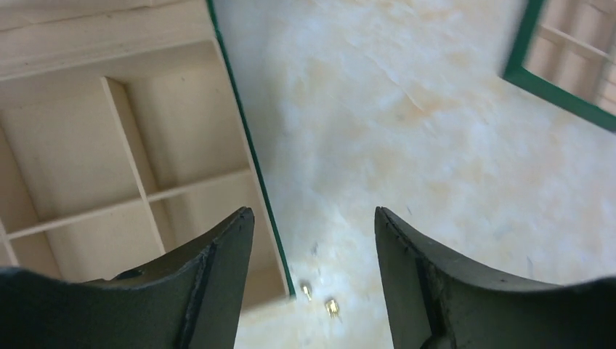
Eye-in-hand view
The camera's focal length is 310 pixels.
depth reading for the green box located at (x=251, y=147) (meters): 0.193
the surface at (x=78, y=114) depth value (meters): 0.214
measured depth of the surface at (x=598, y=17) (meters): 0.310
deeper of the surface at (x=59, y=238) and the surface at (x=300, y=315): surface at (x=300, y=315)
